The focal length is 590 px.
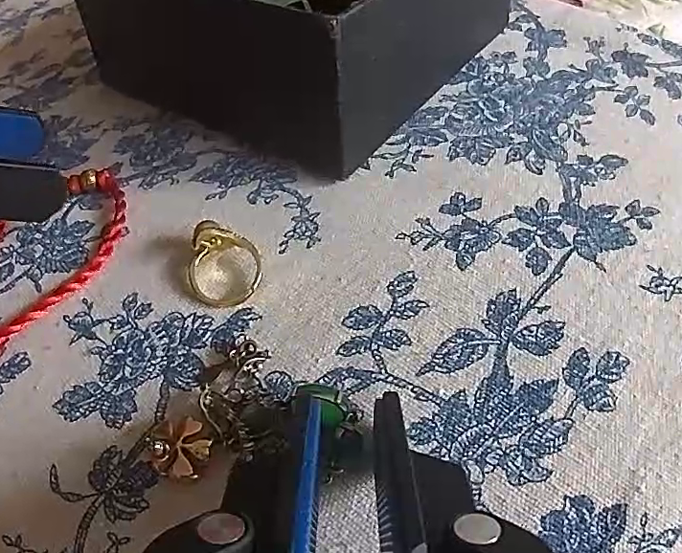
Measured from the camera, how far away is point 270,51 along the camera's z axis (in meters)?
0.156

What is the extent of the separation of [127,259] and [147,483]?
70mm

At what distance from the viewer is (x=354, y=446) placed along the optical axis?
0.128 metres

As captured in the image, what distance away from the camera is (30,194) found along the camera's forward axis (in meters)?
0.155

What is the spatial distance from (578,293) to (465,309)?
0.032m

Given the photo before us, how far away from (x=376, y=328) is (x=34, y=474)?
9.4cm

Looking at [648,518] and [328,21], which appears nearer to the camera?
[648,518]

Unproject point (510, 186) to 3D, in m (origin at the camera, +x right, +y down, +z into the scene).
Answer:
(0.053, -0.028, 0.178)

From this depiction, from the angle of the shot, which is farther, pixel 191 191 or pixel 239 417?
pixel 191 191

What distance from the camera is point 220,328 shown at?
0.494ft

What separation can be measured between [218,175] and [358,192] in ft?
0.153

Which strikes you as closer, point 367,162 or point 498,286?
point 498,286

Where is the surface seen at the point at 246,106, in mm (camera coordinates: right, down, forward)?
(-30, -54, 180)

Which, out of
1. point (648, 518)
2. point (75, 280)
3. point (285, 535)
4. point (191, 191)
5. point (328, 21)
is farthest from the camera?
point (191, 191)

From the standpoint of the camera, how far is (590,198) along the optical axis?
0.174m

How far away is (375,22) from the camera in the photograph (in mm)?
150

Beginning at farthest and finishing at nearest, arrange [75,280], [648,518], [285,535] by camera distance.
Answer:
[75,280] → [648,518] → [285,535]

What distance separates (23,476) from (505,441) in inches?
4.56

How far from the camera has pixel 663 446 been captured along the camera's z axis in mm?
122

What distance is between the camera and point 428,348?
0.144m

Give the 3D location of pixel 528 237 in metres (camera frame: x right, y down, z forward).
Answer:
(0.054, -0.011, 0.165)

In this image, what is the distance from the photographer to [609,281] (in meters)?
0.153

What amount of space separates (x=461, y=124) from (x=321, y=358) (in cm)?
10.3
